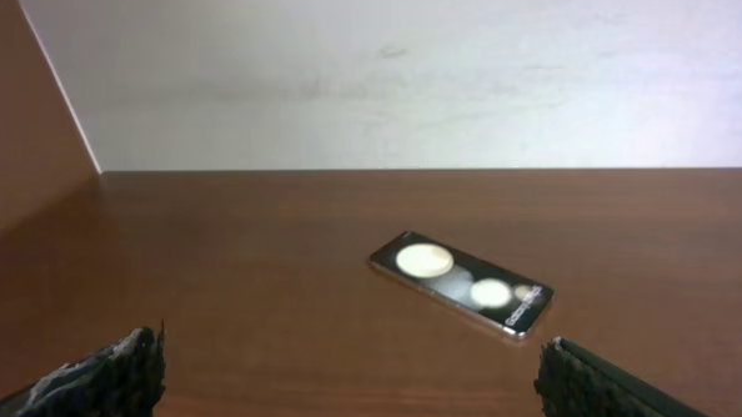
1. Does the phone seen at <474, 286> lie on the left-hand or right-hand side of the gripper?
Right.
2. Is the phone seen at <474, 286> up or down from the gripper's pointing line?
Down.
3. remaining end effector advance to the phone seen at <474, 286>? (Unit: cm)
23.5 centimeters.
